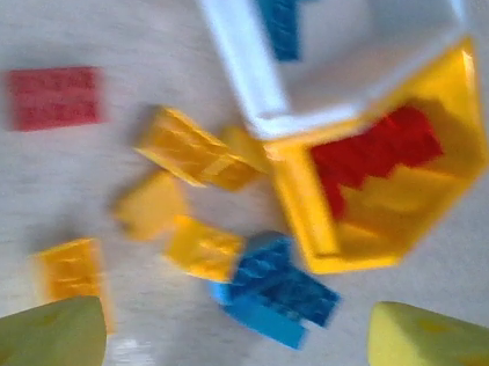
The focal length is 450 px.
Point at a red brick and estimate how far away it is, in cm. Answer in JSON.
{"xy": [53, 99], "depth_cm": 24.1}
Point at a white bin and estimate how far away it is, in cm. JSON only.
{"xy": [227, 43], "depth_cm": 27.9}
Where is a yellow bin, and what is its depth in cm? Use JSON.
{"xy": [287, 194], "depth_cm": 32.1}
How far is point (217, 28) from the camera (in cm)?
27.8
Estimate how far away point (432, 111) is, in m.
0.39
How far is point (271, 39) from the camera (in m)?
0.31
